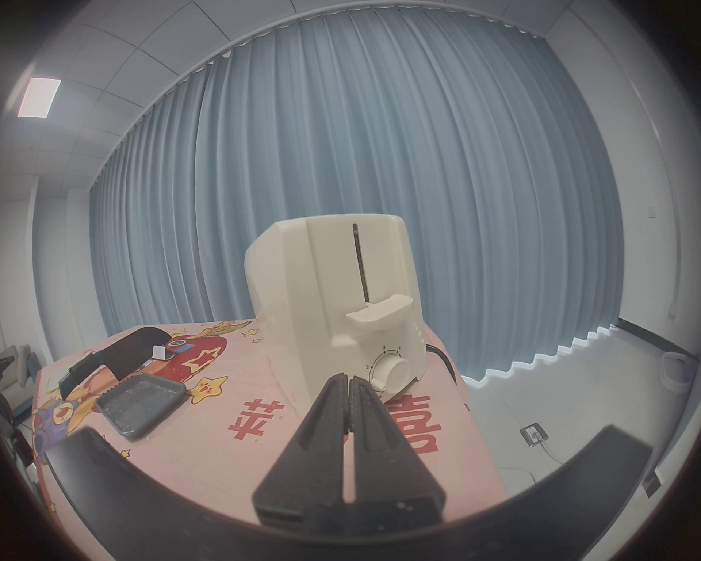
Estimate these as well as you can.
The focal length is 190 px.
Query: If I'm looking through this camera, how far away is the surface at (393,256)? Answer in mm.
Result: approximately 153 mm
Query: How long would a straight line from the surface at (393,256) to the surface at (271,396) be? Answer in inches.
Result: approximately 7.5 in
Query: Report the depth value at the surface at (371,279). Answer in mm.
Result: approximately 141 mm
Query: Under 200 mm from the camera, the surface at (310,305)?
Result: yes
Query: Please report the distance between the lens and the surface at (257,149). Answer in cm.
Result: approximately 89.3 cm
